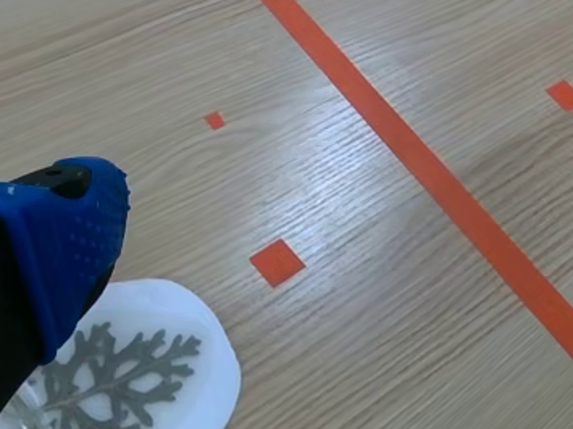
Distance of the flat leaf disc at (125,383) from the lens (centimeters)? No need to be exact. 28
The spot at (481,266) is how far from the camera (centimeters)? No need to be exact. 33
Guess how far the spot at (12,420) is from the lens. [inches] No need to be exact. 11
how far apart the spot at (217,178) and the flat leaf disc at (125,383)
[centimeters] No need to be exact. 11
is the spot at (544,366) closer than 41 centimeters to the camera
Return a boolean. True
